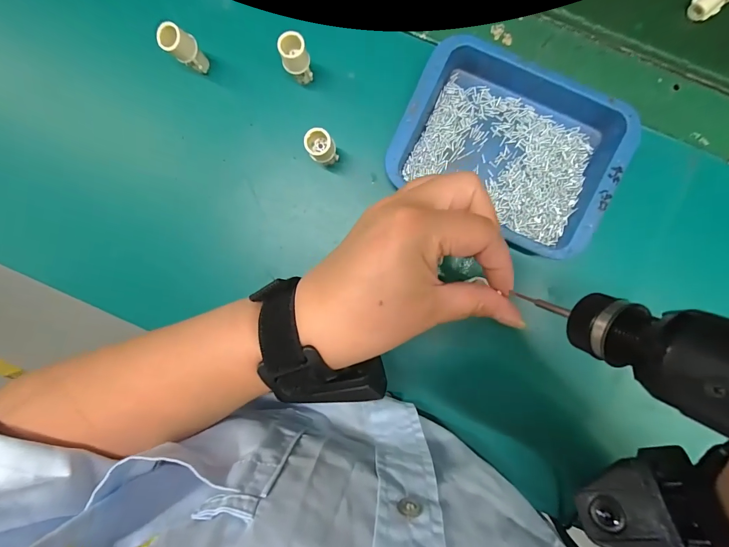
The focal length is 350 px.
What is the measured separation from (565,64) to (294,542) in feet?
1.149

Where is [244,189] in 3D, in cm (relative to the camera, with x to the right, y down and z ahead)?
(-34.4, -24.1, 100.9)

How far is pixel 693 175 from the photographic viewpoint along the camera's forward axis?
0.895 feet

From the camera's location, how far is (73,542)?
0.146 meters

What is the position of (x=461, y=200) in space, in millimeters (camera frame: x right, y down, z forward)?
(50, -38, 182)

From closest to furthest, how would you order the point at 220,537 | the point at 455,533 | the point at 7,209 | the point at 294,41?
the point at 220,537
the point at 455,533
the point at 294,41
the point at 7,209

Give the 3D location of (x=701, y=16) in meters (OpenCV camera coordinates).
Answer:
(0.257, -0.197, 0.270)

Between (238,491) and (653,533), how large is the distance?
0.158m

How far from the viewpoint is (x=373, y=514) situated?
16.3 cm

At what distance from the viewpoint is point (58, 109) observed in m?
0.837

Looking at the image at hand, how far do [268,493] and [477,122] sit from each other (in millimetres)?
278

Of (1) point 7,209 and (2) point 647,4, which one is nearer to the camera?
(2) point 647,4

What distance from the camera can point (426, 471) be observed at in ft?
0.669

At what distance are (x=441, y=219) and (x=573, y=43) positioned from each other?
8.99 inches

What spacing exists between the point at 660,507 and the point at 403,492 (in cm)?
10.8

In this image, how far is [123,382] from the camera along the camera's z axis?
0.196 m

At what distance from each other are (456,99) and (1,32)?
99.0 cm

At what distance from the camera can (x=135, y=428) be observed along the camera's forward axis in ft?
0.638

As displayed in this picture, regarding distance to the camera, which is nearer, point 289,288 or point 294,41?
point 289,288

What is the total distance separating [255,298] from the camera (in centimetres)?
19.9

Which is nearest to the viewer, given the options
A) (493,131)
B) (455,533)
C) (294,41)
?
(455,533)

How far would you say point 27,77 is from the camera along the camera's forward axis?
2.539 ft
